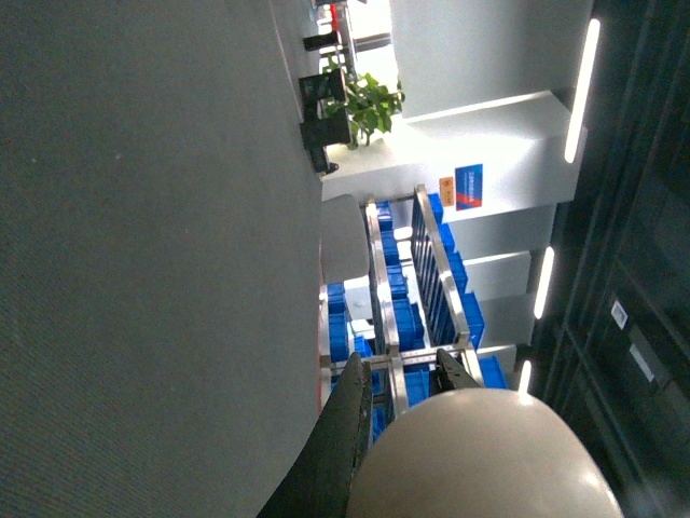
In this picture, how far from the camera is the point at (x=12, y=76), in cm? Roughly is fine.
approximately 23 centimeters

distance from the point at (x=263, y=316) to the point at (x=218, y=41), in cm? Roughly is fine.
approximately 39 centimeters

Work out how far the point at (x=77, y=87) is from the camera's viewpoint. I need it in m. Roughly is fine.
approximately 0.28 meters

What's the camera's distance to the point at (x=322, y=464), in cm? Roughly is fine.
approximately 7 centimeters

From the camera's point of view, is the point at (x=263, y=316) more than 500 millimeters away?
yes

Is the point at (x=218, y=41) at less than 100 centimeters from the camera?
yes

